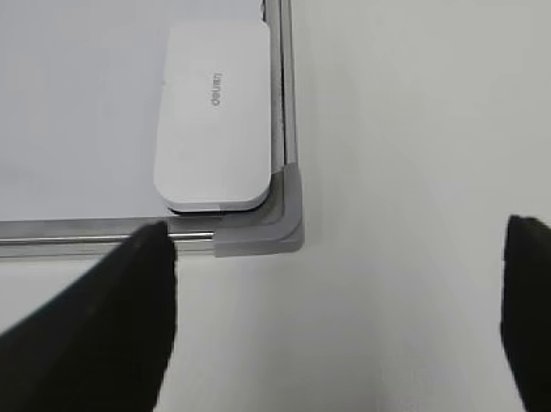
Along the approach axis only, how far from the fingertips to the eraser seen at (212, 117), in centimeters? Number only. 22.0
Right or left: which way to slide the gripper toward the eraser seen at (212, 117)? left
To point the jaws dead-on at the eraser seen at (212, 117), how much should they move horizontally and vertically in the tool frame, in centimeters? 6.4 left and 6.4 down
